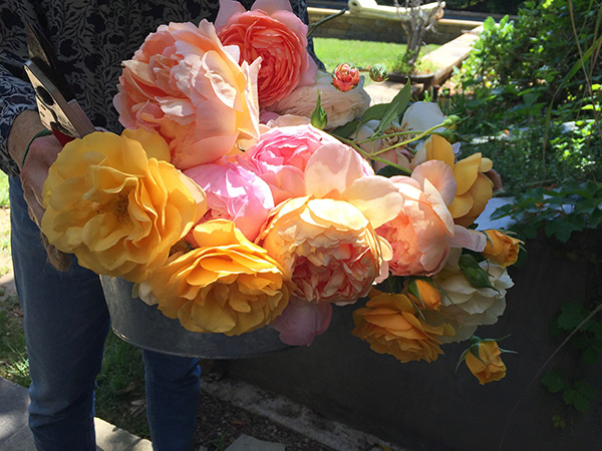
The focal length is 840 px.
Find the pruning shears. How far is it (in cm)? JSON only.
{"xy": [53, 90], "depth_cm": 82.7}
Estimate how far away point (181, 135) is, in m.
0.783
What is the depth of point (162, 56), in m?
0.785
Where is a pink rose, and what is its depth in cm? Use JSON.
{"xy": [191, 93], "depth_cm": 76.6}
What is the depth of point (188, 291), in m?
0.740
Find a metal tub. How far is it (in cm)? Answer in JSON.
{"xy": [173, 332], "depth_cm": 85.7}
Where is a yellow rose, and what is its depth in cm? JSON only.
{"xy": [118, 202], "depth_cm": 72.9}
